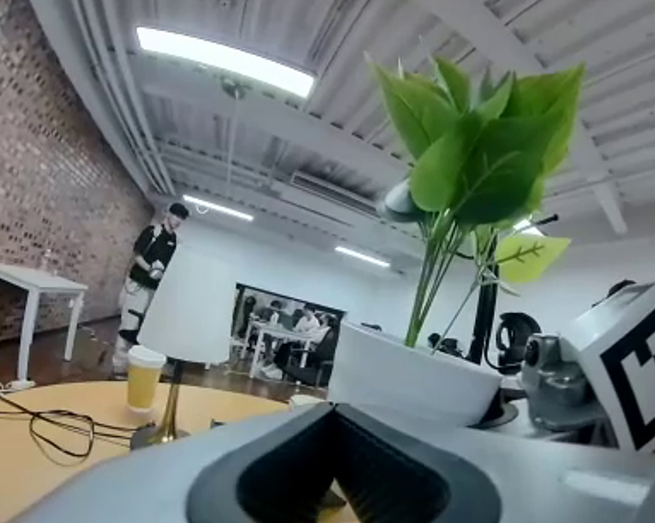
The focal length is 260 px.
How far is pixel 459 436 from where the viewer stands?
7.4cm

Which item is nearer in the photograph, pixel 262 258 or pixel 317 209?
pixel 317 209

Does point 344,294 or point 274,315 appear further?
point 344,294

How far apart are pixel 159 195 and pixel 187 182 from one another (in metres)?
0.598

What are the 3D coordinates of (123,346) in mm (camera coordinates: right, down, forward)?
(-1896, 765, 1976)

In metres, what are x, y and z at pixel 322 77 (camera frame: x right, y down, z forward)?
(-0.045, -1.583, 1.987)

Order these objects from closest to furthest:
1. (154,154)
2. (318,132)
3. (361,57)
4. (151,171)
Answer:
(361,57) → (318,132) → (154,154) → (151,171)

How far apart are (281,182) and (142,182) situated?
2.390 meters

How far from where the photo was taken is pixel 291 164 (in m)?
3.453

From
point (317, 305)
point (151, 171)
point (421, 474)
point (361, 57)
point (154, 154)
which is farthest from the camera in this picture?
point (317, 305)

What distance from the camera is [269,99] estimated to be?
2.294 meters

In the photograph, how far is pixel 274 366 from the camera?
3.733 meters

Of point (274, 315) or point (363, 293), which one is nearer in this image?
point (274, 315)

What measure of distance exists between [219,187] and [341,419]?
5092 mm

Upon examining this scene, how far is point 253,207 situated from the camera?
4862 mm

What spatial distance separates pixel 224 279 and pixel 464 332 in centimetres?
441.2

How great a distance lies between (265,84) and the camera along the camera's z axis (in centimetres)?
216.5

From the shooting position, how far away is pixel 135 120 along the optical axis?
2332 mm

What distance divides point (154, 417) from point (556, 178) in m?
3.553

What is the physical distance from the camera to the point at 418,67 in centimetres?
166.6

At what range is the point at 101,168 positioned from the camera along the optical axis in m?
2.450

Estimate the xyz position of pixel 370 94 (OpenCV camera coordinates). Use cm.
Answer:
(36.9, -146.2, 205.4)

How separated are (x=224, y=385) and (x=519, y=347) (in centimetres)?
293.7
